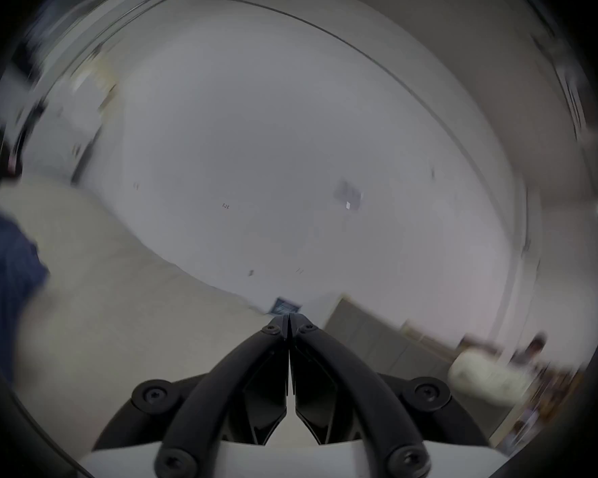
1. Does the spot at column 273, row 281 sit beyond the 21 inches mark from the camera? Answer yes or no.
yes
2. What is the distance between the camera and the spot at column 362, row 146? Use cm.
134.9 centimetres
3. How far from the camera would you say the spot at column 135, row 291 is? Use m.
0.485 metres
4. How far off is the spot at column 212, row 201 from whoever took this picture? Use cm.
108.5 centimetres
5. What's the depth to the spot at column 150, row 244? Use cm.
97.7 centimetres
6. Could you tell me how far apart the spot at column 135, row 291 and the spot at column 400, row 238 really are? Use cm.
171.0 centimetres
